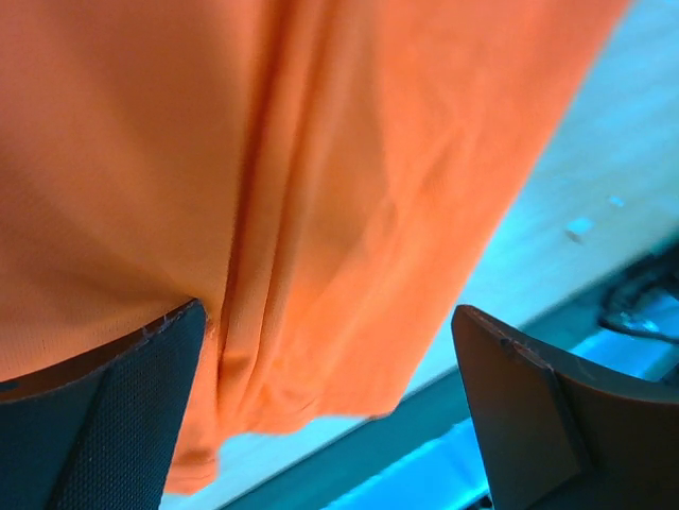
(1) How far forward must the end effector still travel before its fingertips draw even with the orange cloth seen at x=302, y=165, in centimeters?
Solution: 2.6 centimeters
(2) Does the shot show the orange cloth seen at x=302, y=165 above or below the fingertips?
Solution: above
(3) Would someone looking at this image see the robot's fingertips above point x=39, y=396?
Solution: yes
